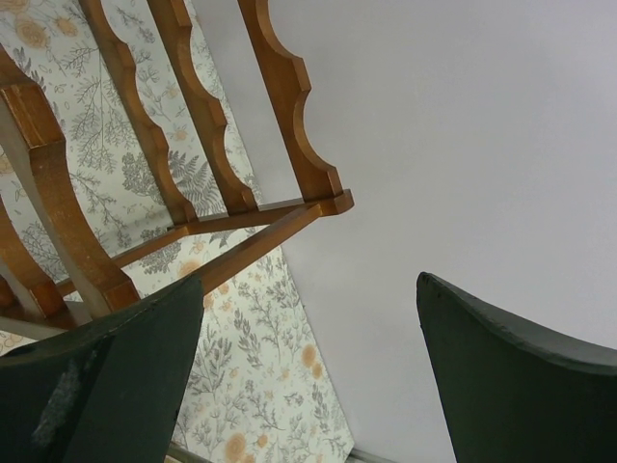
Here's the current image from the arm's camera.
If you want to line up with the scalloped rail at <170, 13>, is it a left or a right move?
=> Pretty sure it's left.
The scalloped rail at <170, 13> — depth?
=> It's roughly 35.5 cm from the lens.
